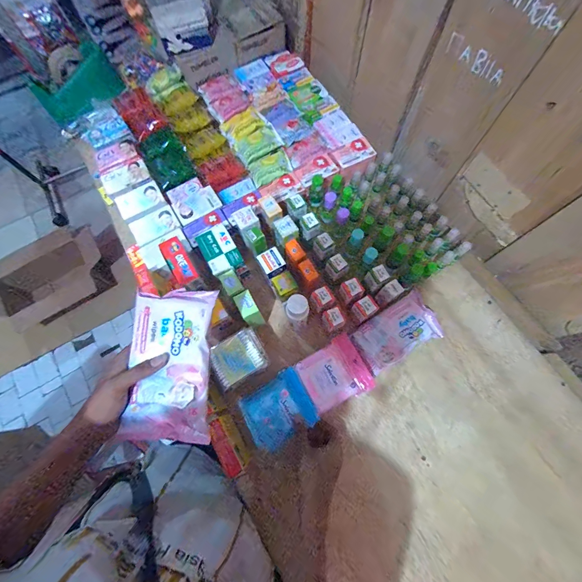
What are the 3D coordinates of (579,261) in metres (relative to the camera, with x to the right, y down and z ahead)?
(0.463, -0.048, 0.471)

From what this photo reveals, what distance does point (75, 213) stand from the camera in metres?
1.669

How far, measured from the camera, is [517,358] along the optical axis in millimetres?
563

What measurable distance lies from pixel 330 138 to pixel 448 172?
10.80 inches

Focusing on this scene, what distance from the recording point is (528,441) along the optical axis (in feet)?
1.801

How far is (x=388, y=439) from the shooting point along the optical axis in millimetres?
527

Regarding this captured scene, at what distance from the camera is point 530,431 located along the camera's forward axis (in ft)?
1.796

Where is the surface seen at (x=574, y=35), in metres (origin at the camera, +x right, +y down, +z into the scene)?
(0.356, -0.321, 0.369)

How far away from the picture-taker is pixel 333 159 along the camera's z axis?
2.163ft

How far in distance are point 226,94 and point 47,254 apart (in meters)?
1.206

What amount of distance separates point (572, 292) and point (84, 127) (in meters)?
1.095

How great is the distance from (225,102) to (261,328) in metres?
0.561

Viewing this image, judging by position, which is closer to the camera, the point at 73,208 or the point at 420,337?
the point at 420,337

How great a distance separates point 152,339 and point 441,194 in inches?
25.90

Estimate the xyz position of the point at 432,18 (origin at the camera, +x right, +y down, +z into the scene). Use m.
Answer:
(0.249, -0.479, 0.516)

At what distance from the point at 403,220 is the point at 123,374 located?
0.582 meters

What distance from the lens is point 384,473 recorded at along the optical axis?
51.2cm

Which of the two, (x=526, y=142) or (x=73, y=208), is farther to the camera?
(x=73, y=208)

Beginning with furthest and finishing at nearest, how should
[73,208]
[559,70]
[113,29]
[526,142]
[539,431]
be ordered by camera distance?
[73,208] → [113,29] → [539,431] → [526,142] → [559,70]

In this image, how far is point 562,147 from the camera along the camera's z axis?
0.426m

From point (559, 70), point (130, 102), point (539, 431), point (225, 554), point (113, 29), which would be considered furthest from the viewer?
point (113, 29)

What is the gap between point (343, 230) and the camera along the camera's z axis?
613 millimetres

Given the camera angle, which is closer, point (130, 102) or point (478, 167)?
point (478, 167)
